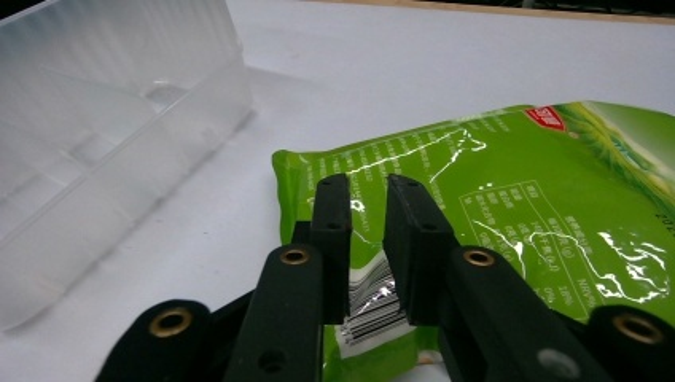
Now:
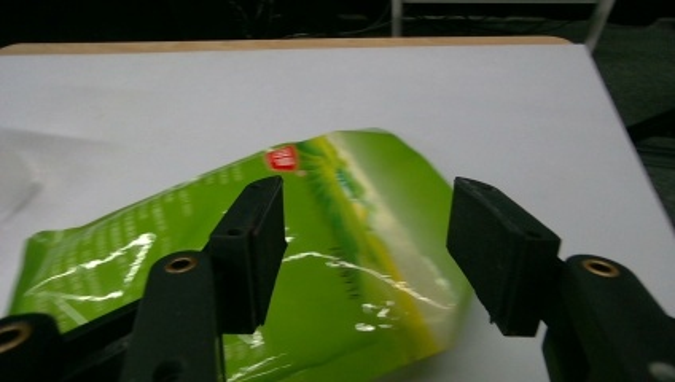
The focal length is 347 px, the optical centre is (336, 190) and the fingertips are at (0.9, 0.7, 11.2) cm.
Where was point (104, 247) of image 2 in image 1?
[370, 171]
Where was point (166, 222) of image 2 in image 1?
[429, 159]
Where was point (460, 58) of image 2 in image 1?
out of view
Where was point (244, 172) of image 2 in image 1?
[508, 124]
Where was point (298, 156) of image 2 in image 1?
[562, 118]
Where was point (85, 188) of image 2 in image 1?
[298, 120]
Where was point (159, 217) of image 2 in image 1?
[424, 153]
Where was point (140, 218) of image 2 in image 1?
[404, 151]
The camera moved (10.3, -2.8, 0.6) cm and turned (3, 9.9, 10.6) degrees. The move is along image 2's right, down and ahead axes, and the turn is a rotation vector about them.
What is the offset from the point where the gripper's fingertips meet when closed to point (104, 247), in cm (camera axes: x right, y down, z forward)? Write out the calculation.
In image 1: (370, 171)
Lens distortion: small
With the camera's turn undone = (370, 171) rotated by (-3, -9.9, -10.6) degrees = (308, 189)
Parallax in x = 308 - 104 = 204 px
Pixels from centre = 308 - 336 = -28 px
Depth = (focal length * move right - pixels from centre * move ahead) / parallax = (347 * 10.3 - (-28) * 0.6) / 204 = (3574.1 - (-16.8)) / 204 = 3590.9 / 204 = 17.6 cm
Right of the camera = (x - centre x) * depth / focal length = (104 - 336) * 17.6 / 347 = -11.8 cm
Down from the camera = (y - centre y) * depth / focal length = (247 - 190) * 17.6 / 347 = 2.9 cm
From the fingertips = (right, down, depth) - fingertips = (-11.8, 2.9, 17.6) - (0.9, 0.7, 11.2) = (-12.7, 2.2, 6.4) cm
Between the fingers? no
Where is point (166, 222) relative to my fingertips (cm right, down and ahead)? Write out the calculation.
In image 1: (429, 159)
Lens distortion: small
With the camera's turn undone = (429, 159) rotated by (-3, -9.9, -10.6) degrees = (362, 167)
Parallax in x = 362 - 166 = 196 px
Pixels from centre = 362 - 336 = 26 px
Depth = (focal length * move right - pixels from centre * move ahead) / parallax = (347 * 10.3 - 26 * 0.6) / 196 = (3574.1 - 15.6) / 196 = 3558.5 / 196 = 18.2 cm
Right of the camera = (x - centre x) * depth / focal length = (166 - 336) * 18.2 / 347 = -8.9 cm
Down from the camera = (y - centre y) * depth / focal length = (222 - 190) * 18.2 / 347 = 1.7 cm
From the fingertips = (right, down, depth) - fingertips = (-8.9, 1.7, 18.2) - (0.9, 0.7, 11.2) = (-9.8, 1.0, 7.0) cm
Between the fingers? no
